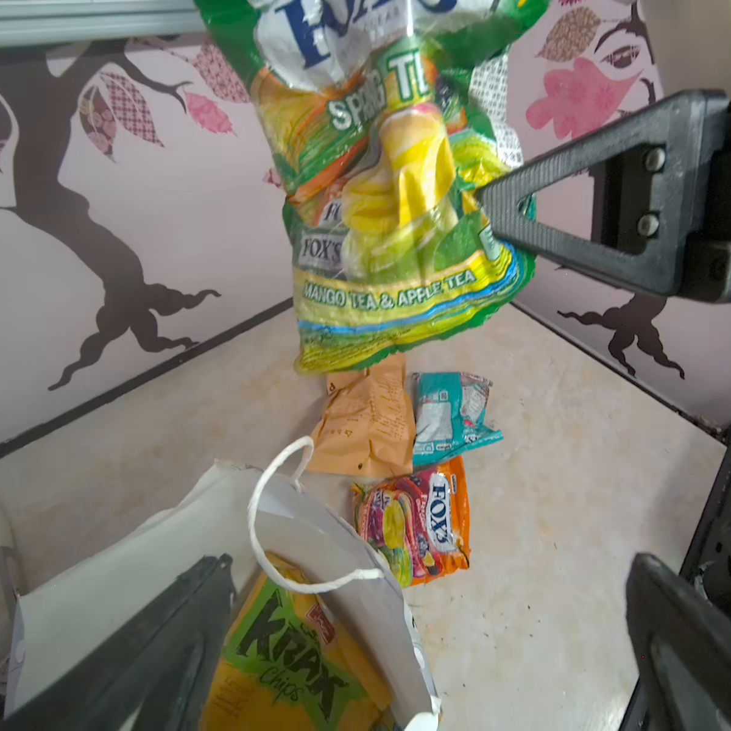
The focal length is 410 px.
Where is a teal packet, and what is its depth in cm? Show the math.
Location: (451, 394)
Edge pixels: (457, 373), (457, 455)
Size in pixels = 455 - 373 = 82 px
True size: about 11.8 cm
Distance from the camera = focal length * true size / size in pixels = 410 * 11.8 / 82 = 59.0 cm
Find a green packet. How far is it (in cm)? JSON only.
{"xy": [374, 82], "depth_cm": 13.6}
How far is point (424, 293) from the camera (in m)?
0.142
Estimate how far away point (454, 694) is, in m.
0.413
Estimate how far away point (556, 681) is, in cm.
42.8
